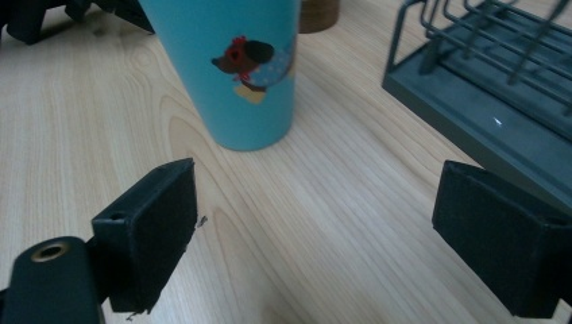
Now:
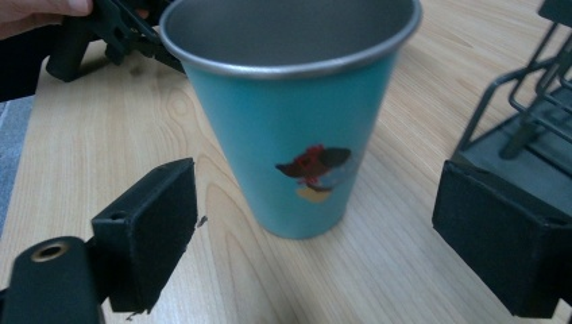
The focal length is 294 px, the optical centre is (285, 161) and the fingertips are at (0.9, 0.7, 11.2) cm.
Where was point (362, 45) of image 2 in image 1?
out of view
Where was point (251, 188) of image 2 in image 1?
[199, 95]
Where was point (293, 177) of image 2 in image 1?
[228, 73]
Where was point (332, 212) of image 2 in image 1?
[275, 120]
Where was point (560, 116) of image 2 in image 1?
[465, 35]
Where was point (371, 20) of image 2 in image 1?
out of view
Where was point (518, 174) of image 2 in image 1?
[432, 85]
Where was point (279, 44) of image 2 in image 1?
out of view
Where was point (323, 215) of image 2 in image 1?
[267, 122]
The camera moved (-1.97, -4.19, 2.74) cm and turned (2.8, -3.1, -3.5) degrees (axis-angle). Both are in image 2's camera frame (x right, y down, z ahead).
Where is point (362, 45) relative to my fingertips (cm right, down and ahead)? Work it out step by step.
Same point in image 1: out of view, so can't triangulate
Depth ≈ 12.8 cm
Right of the camera = (x − centre x) × depth / focal length = (362 − 285) × 12.8 / 294 = 3.4 cm
Down from the camera = (y − centre y) × depth / focal length = (45 − 161) × 12.8 / 294 = -5.1 cm
Offset = (right, down, depth) − fingertips = (3.4, -5.1, 12.8) − (0.9, 0.7, 11.2) = (2.5, -5.8, 1.6) cm
Between the fingers? no
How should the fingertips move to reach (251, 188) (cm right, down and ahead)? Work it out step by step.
Same point in image 1: (199, 95)
Lens distortion: small
Without the rotation = (199, 95) rotated by (-2.8, 3.1, 3.5) degrees = (220, 106)
Parallax in y = 106 − 188 = -82 px
Pixels from centre = 106 − 161 = -55 px
Depth = (focal length × move down − pixels from centre × move ahead) / parallax = (294 × (-4.19) − (-55) × 2.74) / (-82) = (-1231.86 − (-150.7)) / (-82) = -1081.16 / (-82) = 13.2 cm
Right of the camera = (x − centre x) × depth / focal length = (251 − 285) × 13.2 / 294 = -1.5 cm
Down from the camera = (y − centre y) × depth / focal length = (188 − 161) × 13.2 / 294 = 1.2 cm
Offset = (right, down, depth) − fingertips = (-1.5, 1.2, 13.2) − (0.9, 0.7, 11.2) = (-2.4, 0.5, 2.0) cm
Between the fingers? no
